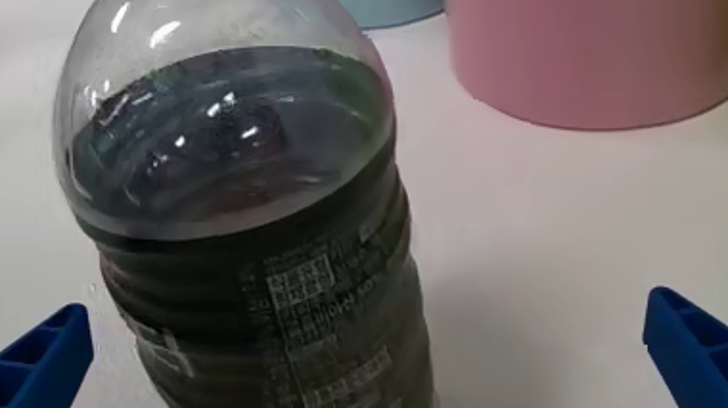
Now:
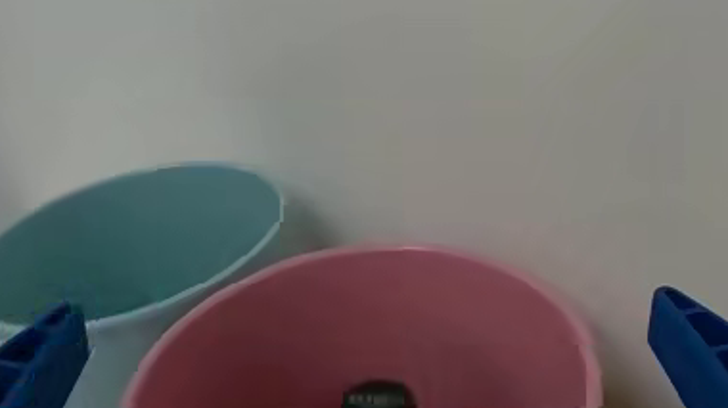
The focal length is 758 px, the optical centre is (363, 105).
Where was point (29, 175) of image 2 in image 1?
out of view
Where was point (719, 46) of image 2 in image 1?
out of view
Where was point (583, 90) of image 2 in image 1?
out of view
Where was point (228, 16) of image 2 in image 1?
out of view
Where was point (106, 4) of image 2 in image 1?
out of view
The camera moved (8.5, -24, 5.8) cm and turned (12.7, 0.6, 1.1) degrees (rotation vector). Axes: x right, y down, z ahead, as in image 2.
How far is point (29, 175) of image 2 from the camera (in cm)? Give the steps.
In image 1: out of view, so can't triangulate
Estimated depth: about 75.7 cm
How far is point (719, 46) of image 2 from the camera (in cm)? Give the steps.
In image 1: out of view, so can't triangulate
Estimated depth: about 24.0 cm
